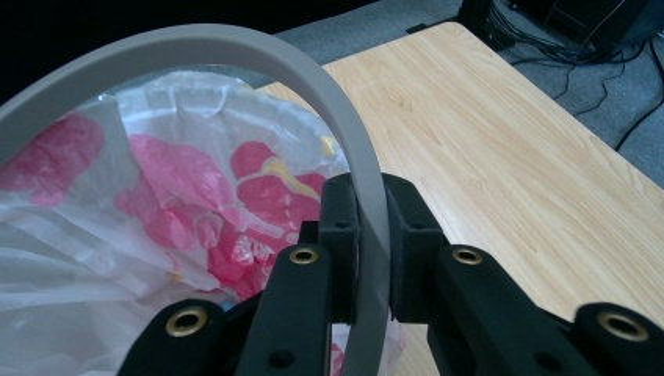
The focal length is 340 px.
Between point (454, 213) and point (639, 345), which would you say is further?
point (454, 213)

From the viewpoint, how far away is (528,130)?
475mm

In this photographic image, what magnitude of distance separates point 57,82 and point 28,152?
0.045 meters

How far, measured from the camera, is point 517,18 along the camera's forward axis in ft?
4.873

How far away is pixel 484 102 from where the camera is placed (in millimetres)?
509

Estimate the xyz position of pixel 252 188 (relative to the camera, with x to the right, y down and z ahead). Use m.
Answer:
(-0.048, 0.001, 0.208)

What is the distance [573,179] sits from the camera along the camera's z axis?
0.429 metres

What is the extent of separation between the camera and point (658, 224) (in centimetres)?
39.1

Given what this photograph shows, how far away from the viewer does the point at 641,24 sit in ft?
4.080

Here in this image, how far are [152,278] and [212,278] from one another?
4.5 centimetres

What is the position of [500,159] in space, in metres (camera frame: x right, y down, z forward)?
(0.226, -0.038, 0.453)

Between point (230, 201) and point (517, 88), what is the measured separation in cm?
49.2

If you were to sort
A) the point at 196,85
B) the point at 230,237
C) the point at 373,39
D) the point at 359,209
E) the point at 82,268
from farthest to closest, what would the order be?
1. the point at 373,39
2. the point at 230,237
3. the point at 82,268
4. the point at 196,85
5. the point at 359,209

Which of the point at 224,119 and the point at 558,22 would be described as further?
the point at 558,22

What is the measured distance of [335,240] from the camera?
0.076 metres

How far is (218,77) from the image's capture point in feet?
0.584

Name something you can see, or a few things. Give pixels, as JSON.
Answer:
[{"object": "grey ring", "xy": [345, 149]}]
